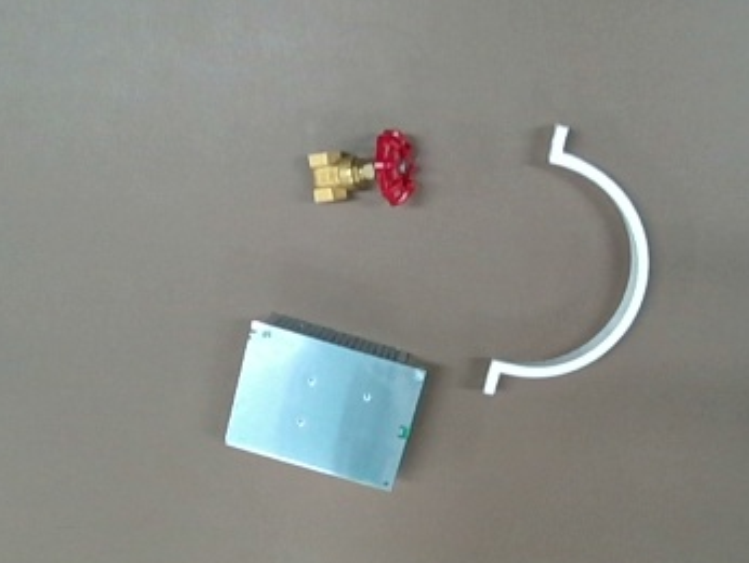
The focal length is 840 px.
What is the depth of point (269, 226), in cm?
62.3
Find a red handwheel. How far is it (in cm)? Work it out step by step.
Pixel: (395, 159)
Endpoints: (395, 131), (395, 204)
Apparent span = 204 - 131 = 73 px
Actual span ≈ 5.0 cm
Distance = focal length × actual span / apparent span = 840 × 5.0 / 73 = 57.5 cm
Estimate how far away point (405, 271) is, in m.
0.624
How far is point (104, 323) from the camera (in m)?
0.648
